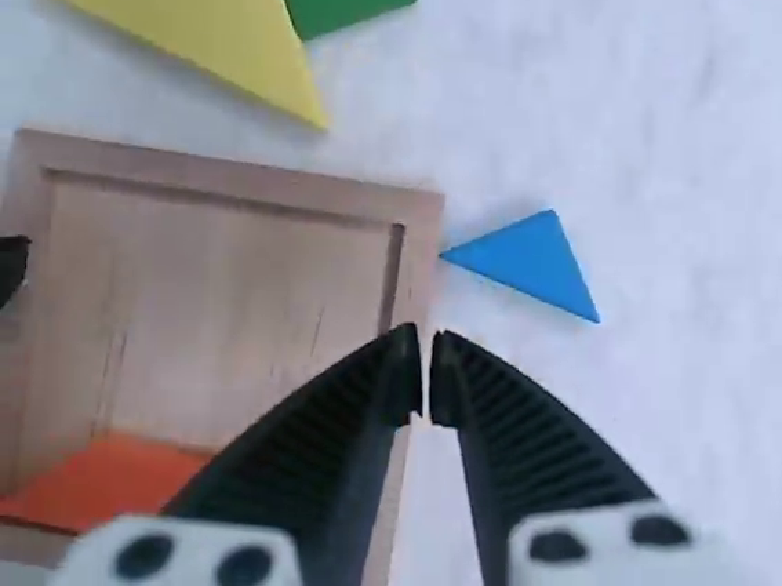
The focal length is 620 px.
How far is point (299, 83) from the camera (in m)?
0.17
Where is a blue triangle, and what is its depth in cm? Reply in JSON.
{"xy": [528, 264], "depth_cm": 17.2}
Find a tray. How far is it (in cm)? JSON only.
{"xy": [235, 171], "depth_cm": 17.8}
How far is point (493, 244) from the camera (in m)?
0.17
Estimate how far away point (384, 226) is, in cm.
18.0
